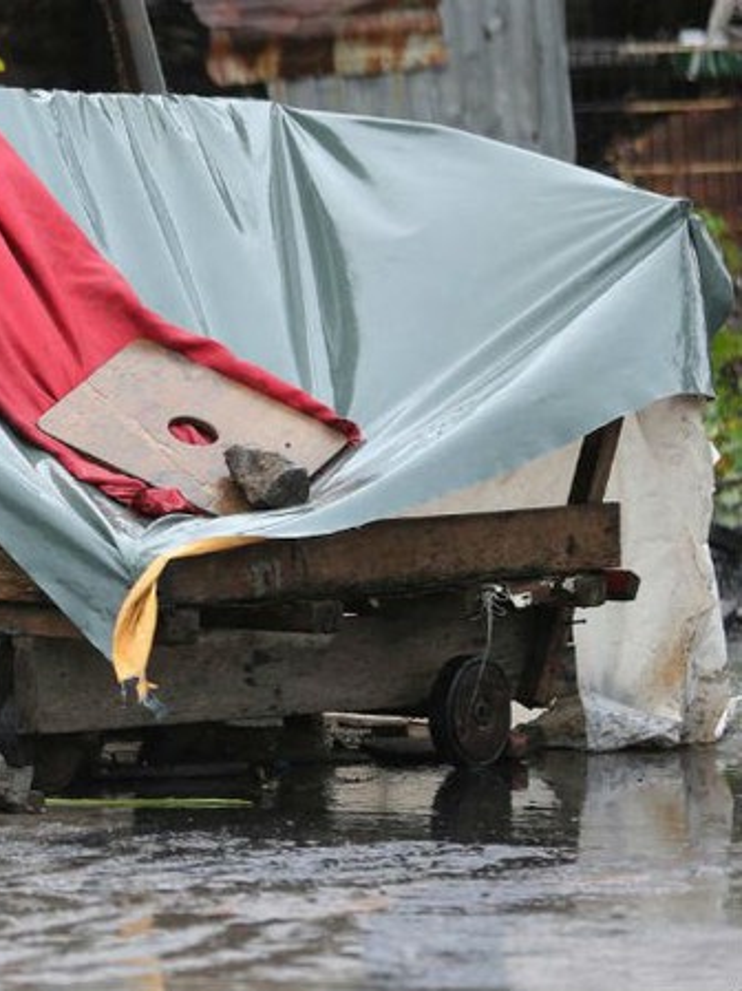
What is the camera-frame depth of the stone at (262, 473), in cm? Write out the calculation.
Opposite edges: (228, 477), (310, 477)
True size across the view ≈ 19.8 cm
Apparent size = 310 - 228 = 82 px
Focal length ≈ 5700 px
Depth = focal length * true size / apparent size = 5700 * 19.8 / 82 = 1376.3 cm
